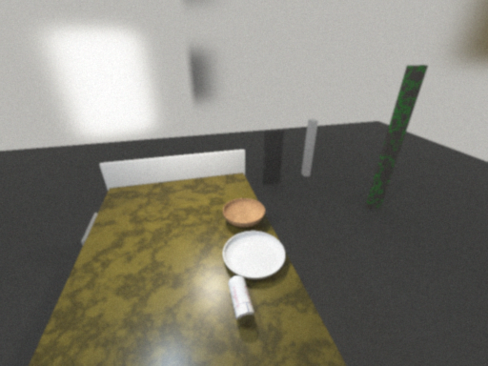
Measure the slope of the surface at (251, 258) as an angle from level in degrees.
0
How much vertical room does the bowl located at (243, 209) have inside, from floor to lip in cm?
6
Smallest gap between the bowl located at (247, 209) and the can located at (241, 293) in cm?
25
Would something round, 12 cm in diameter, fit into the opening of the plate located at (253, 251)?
yes
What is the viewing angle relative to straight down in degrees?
60
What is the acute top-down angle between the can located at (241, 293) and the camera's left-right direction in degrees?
76
